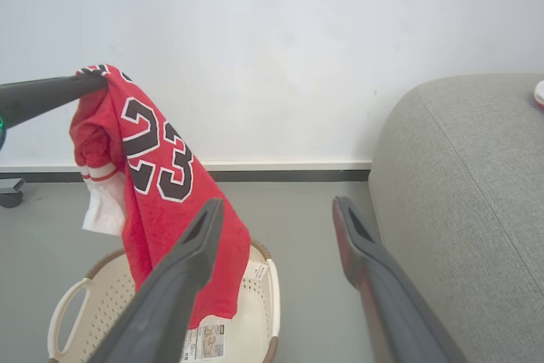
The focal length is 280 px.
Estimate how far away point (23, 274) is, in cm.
60.7
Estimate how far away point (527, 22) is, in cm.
48.6
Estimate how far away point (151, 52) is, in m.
0.56
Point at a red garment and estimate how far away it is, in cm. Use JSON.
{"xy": [121, 129], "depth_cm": 21.1}
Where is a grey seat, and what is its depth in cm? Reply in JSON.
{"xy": [510, 198], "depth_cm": 25.6}
